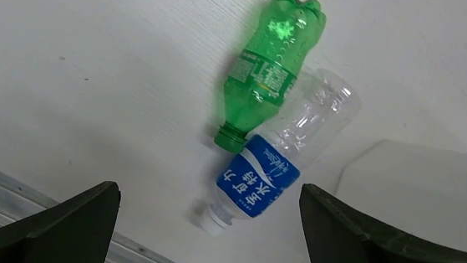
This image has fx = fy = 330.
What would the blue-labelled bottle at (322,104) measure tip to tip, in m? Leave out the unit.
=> 0.208
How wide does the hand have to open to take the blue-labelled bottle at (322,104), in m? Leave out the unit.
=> 0.063
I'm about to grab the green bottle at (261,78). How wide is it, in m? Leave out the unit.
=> 0.058
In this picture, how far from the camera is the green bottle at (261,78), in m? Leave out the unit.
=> 0.301
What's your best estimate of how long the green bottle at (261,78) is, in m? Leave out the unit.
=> 0.156
